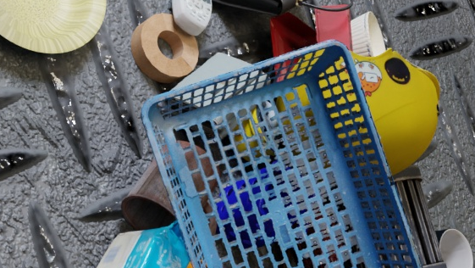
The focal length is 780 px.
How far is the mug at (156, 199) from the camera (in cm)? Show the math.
Edges: (121, 207), (211, 207)
Physical size ≈ 11.5 cm
Size in the image = 211 - 121 = 90 px
Distance = focal length · physical size / size in the image = 780 · 11.5 / 90 = 99.7 cm
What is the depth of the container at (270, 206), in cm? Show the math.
Edges: (226, 240), (312, 188)
Physical size ≈ 13.6 cm
Size in the image = √((312 - 226)² + (240 - 188)²) = 100 px
Distance = focal length · physical size / size in the image = 780 · 13.6 / 100 = 106.1 cm
